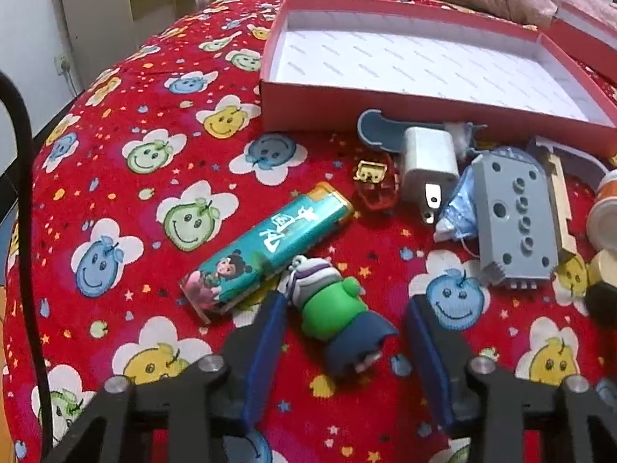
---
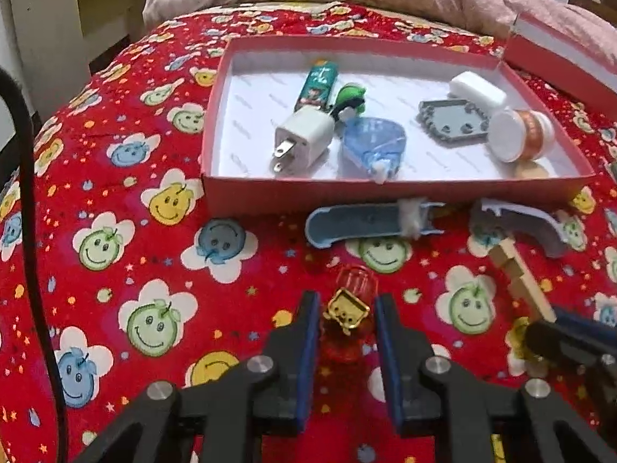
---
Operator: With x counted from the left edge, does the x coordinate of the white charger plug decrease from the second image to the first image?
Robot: no
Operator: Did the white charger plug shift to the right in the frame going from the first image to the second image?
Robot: no
